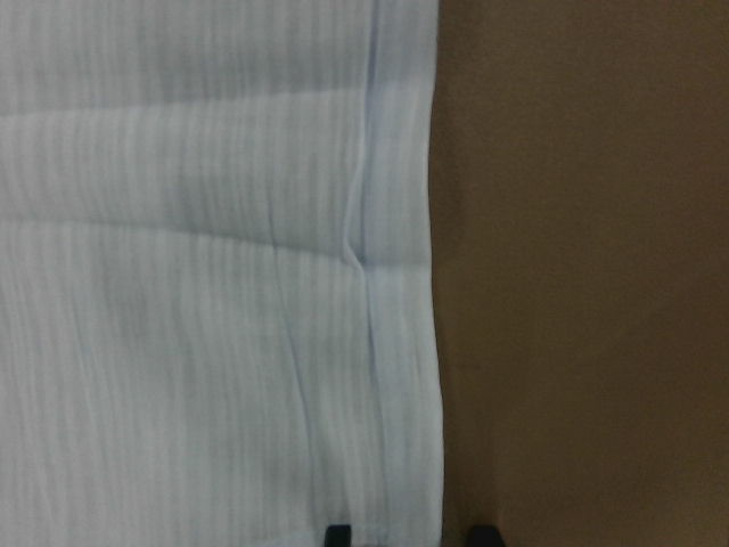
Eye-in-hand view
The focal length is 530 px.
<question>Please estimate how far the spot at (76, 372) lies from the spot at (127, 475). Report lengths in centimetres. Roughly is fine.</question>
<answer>3cm.</answer>
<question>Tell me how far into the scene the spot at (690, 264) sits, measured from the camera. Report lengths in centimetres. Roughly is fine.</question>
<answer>13cm.</answer>
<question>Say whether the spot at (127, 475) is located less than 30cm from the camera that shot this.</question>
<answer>Yes.</answer>
